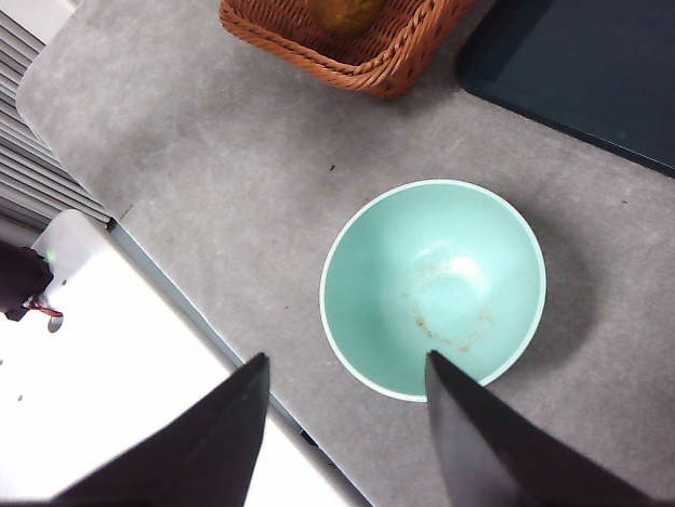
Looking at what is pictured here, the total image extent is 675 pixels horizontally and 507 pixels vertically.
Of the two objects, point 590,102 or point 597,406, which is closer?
point 597,406

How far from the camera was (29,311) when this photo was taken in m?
0.462

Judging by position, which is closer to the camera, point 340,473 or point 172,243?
point 340,473

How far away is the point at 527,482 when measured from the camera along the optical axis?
0.069 metres

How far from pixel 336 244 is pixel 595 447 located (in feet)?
0.561

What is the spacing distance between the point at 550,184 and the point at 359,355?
15.8cm

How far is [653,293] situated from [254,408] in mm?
238

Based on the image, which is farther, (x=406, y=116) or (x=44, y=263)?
(x=44, y=263)

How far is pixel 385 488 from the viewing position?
0.281 m

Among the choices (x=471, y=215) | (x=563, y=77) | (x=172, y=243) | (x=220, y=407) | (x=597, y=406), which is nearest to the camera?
(x=220, y=407)

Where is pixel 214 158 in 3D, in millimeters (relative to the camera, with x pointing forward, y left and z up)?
(430, 108, 83)

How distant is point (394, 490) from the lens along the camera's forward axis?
0.913 ft

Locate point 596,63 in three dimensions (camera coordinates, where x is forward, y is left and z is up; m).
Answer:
(0.307, -0.164, 0.120)

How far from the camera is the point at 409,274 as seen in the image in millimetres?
312

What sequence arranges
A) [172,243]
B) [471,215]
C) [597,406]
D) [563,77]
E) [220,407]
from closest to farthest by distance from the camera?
[220,407], [597,406], [471,215], [563,77], [172,243]

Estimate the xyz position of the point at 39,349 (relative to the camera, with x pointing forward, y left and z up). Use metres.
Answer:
(0.440, 0.264, -0.085)

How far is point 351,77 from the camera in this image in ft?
1.021

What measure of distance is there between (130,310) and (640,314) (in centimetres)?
36.6

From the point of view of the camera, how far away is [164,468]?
74mm

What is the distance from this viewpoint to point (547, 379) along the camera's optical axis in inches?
10.43

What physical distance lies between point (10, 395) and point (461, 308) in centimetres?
40.2

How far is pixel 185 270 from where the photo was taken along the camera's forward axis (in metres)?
0.399

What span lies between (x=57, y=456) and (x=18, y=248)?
7.47 inches
